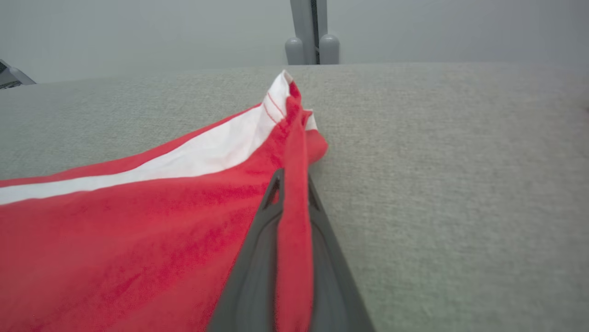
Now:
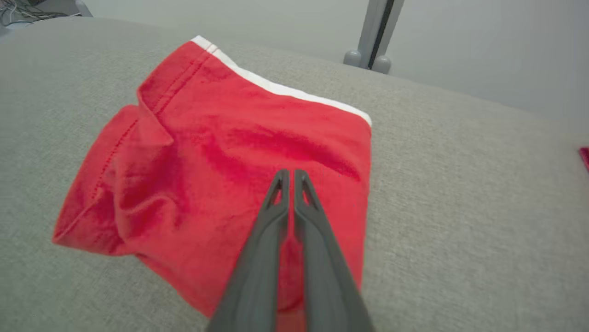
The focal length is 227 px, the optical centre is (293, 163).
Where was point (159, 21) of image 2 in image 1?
[92, 67]
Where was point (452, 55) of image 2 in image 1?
[404, 10]
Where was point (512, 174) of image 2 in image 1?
[490, 190]
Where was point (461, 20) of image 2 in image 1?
out of view
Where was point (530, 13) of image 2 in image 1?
out of view
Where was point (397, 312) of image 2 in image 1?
out of view
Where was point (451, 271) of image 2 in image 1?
out of view
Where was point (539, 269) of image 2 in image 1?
out of view
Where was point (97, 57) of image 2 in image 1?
out of view
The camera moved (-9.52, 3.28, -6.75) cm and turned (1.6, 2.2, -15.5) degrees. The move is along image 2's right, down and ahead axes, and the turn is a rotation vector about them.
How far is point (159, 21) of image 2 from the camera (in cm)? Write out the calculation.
In image 1: (92, 67)
Lens distortion: too large to triangulate
Depth by eye: about 68.0 cm
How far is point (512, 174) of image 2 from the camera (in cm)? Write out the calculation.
In image 1: (490, 190)
Lens distortion: too large to triangulate
Depth by eye: about 18.1 cm
